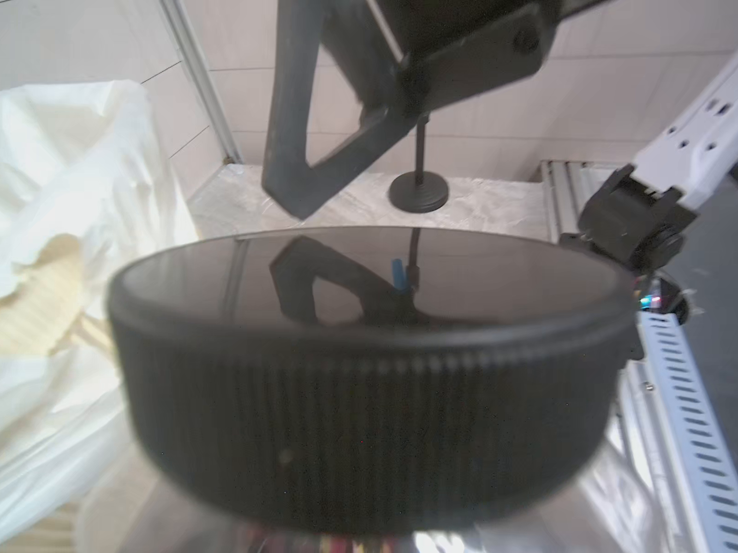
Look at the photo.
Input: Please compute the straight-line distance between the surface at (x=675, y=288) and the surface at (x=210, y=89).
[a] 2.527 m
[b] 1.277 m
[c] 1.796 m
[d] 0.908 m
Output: [d] 0.908 m
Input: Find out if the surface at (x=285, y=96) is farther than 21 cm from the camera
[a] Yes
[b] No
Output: [b] No
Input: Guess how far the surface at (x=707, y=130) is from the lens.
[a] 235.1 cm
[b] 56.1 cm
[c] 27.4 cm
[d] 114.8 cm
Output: [c] 27.4 cm
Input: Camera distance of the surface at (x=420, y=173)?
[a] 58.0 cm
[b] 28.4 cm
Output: [a] 58.0 cm
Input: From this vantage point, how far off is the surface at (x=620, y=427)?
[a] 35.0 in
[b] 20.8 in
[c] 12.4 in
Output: [c] 12.4 in
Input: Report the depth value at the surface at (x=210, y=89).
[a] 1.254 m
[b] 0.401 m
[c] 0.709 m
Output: [c] 0.709 m
